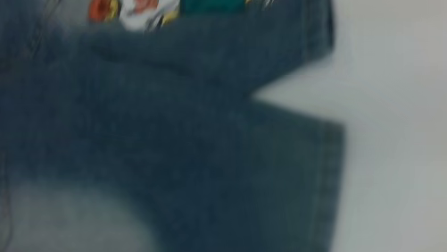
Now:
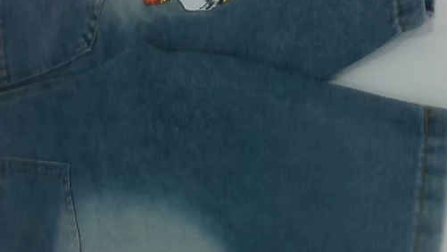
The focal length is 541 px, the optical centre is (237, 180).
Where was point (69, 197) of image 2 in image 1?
[2, 182]
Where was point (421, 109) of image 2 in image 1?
[321, 122]
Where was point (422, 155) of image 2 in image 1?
[321, 158]
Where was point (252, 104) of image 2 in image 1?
[184, 109]
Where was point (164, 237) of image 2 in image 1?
[95, 221]
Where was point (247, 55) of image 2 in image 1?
[181, 69]
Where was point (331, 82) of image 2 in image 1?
[252, 96]
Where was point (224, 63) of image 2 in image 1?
[160, 74]
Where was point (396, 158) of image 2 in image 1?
[300, 160]
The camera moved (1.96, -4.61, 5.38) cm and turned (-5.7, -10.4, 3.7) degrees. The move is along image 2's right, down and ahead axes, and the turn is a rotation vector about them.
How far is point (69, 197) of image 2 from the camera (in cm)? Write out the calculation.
Match in image 1: (2, 182)
Lens distortion: small
Corrected for the turn = (2, 182) rotated by (5.7, 10.4, -3.7) degrees = (110, 141)
Disparity in y = 141 - 197 = -56 px
Pixels from centre = 141 - 180 = -39 px
Depth = (focal length * move down - pixels from centre * move ahead) / disparity = (541 * (-4.61) - (-39) * 5.38) / (-56) = (-2494.01 - (-209.82)) / (-56) = -2284.19 / (-56) = 40.8 cm
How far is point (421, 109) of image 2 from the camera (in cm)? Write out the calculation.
Match in image 1: (321, 122)
Lens distortion: small
Corrected for the turn = (321, 122) rotated by (5.7, 10.4, -3.7) degrees = (422, 54)
Disparity in y = 54 - 109 = -55 px
Pixels from centre = 54 - 180 = -126 px
Depth = (focal length * move down - pixels from centre * move ahead) / disparity = (541 * (-4.61) - (-126) * 5.38) / (-55) = (-2494.01 - (-677.88)) / (-55) = -1816.13 / (-55) = 33.0 cm
